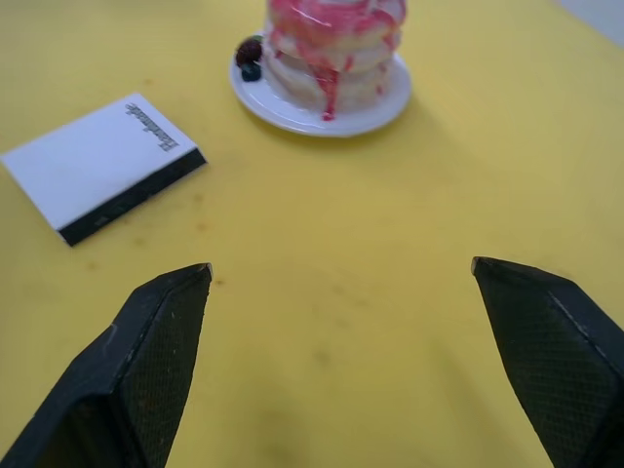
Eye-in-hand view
farther of the surface at (139, 214) and the surface at (188, 109)	The surface at (188, 109).
depth reading for the surface at (529, 412)	7.8 cm.
farther target (the surface at (234, 105), the surface at (41, 190))	The surface at (234, 105).
the surface at (188, 109)–the surface at (559, 347) distance	23.3 cm.
